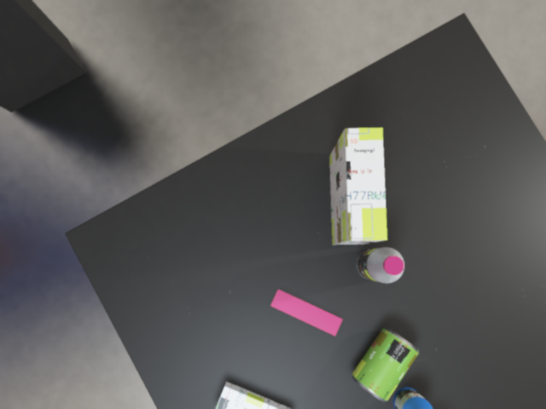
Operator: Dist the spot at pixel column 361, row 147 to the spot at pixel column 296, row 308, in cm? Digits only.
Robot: 34.9
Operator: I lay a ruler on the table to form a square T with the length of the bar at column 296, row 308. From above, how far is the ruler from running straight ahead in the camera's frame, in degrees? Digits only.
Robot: 25
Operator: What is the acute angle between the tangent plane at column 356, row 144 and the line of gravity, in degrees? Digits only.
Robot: 90
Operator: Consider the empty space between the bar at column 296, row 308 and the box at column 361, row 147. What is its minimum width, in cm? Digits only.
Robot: 11.9
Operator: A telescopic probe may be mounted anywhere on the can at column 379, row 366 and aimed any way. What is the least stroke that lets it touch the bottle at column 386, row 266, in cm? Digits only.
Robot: 8.4
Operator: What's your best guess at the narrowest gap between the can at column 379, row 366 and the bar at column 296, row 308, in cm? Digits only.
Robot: 6.3
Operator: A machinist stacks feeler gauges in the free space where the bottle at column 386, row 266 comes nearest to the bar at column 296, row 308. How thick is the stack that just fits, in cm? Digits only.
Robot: 8.7
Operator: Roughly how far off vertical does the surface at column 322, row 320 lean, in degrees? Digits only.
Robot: 90
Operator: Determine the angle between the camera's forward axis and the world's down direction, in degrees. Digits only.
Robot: 6
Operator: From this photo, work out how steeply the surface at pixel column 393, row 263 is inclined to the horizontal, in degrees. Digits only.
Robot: 0
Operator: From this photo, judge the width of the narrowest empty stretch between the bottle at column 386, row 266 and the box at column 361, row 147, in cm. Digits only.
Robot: 1.3
